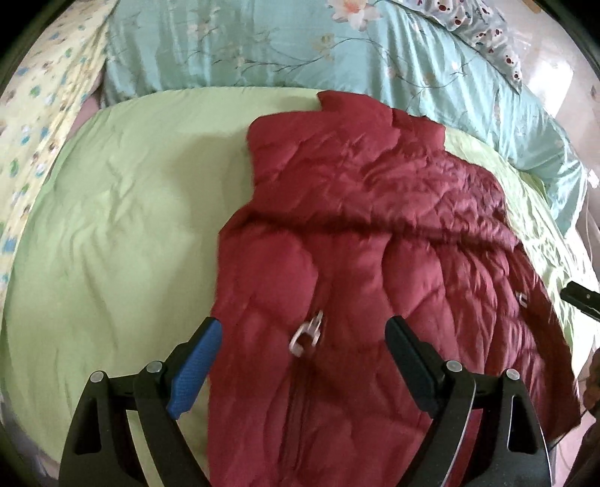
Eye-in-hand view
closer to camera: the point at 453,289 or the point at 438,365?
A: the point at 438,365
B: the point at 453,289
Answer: A: the point at 438,365
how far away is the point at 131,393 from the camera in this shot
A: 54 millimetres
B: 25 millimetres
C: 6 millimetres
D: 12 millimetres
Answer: A: 54 millimetres
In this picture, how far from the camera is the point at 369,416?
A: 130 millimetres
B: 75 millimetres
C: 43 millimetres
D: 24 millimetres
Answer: A: 130 millimetres
